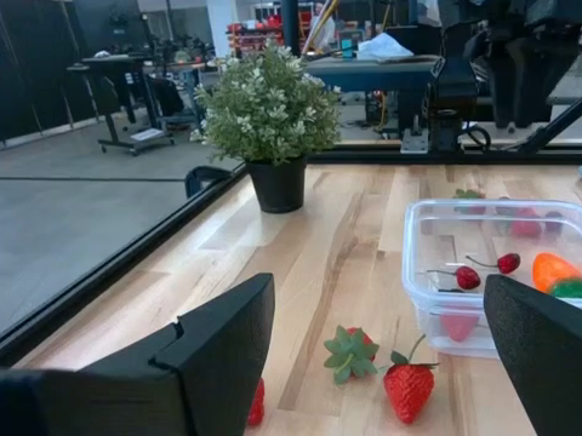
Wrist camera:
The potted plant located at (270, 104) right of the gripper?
no
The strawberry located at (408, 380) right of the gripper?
yes
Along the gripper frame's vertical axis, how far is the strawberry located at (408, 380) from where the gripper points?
5.1 inches down
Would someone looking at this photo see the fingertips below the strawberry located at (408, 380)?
no
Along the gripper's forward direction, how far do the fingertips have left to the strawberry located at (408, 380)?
4.2 inches
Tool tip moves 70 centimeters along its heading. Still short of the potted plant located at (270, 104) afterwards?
no
